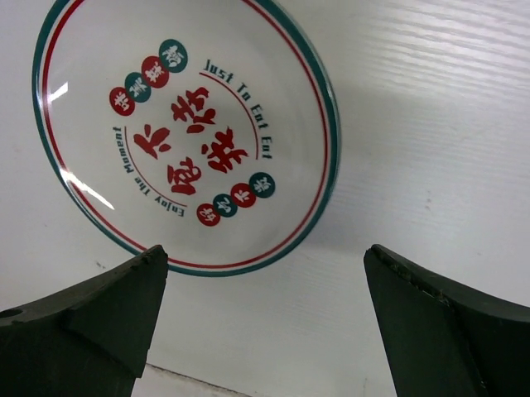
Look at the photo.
[request] How big is the gap between the gripper tips and the plate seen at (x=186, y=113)? Reply in plain English.
[reply] It's 0.088 metres.
